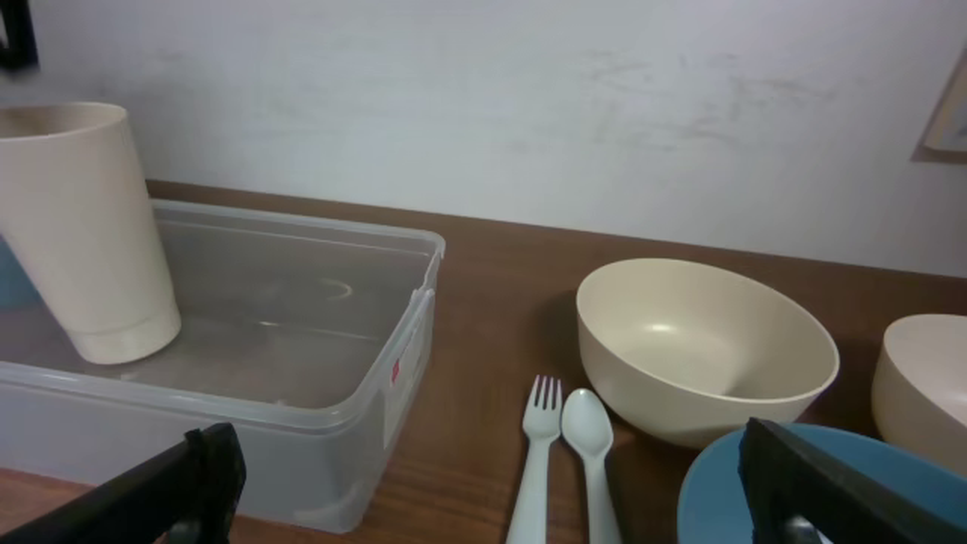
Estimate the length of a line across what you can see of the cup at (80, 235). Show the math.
Real span ≈ 18.0 cm
Edge pixels: (46, 106), (114, 363)
Span in the image = sqrt((114 - 46)^2 + (363 - 106)^2) = 266 px
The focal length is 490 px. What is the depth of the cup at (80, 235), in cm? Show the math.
Distance from the camera = focal length * real span / span in the image = 490 * 18.0 / 266 = 33.2 cm
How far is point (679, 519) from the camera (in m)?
0.19
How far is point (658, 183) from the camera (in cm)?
57.6
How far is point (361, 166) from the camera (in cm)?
64.0
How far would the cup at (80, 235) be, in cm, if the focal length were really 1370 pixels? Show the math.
Distance from the camera = focal length * real span / span in the image = 1370 * 18.0 / 266 = 92.7 cm
